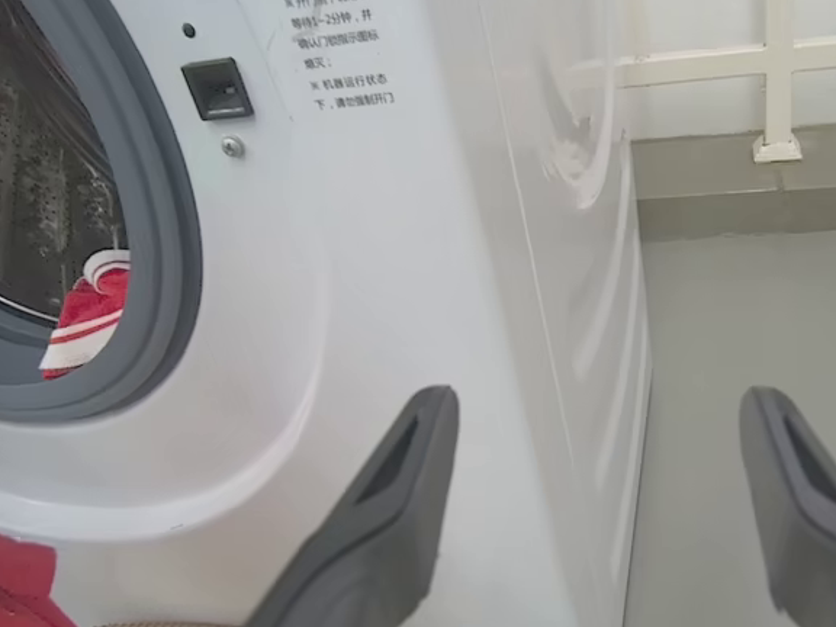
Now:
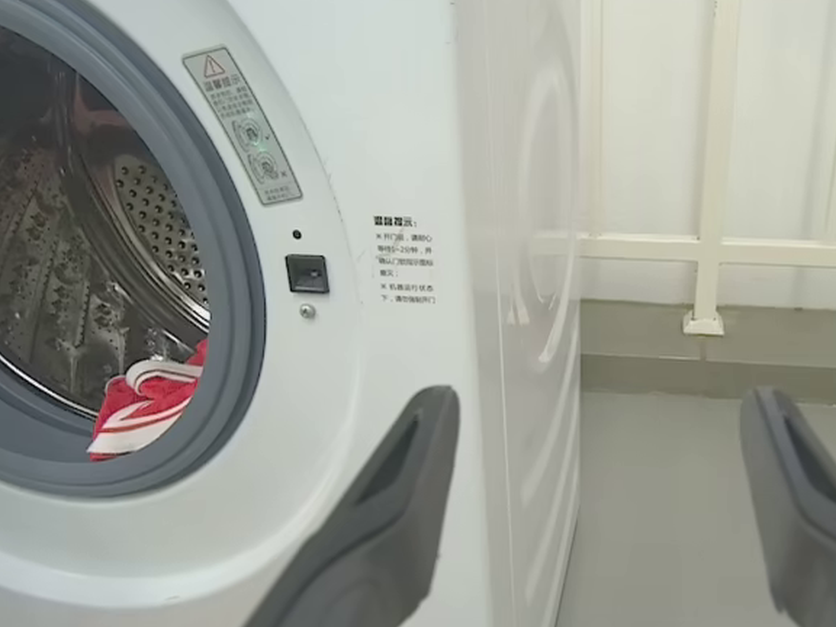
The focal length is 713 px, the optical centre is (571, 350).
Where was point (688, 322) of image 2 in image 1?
[759, 149]
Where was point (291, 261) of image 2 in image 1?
[191, 75]
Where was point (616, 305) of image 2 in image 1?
[674, 142]
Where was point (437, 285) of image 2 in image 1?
[391, 71]
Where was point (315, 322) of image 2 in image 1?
[247, 162]
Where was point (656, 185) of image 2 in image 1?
out of view
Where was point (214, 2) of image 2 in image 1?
out of view
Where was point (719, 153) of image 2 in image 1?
out of view
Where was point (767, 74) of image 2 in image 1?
out of view
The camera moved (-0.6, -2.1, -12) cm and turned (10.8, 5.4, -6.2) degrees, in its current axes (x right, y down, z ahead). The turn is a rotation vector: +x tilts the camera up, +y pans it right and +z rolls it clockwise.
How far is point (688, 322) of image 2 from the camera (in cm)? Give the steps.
Match in image 1: (759, 149)
Lens distortion: small
Without the rotation = (759, 149) rotated by (-10.8, -5.4, 6.2) degrees = (696, 307)
Parallax in y = 307 - 322 = -15 px
Pixels from centre = 307 - 350 = -43 px
Depth = (focal length * move down - pixels from centre * move ahead) / parallax = (713 * (-2.1) - (-43) * (-12)) / (-15) = (-1497.3 - 516) / (-15) = -2013.3 / (-15) = 134.2 cm
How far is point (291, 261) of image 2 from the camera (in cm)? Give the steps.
Match in image 1: (191, 75)
Lens distortion: small
Without the rotation = (191, 75) rotated by (-10.8, -5.4, 6.2) degrees = (151, 168)
Parallax in x = 151 - 291 = -140 px
Pixels from centre = 151 - 571 = -420 px
Depth = (focal length * move right - pixels from centre * move ahead) / parallax = (713 * (-0.6) - (-420) * (-12)) / (-140) = (-427.8 - 5040) / (-140) = -5467.8 / (-140) = 39.1 cm
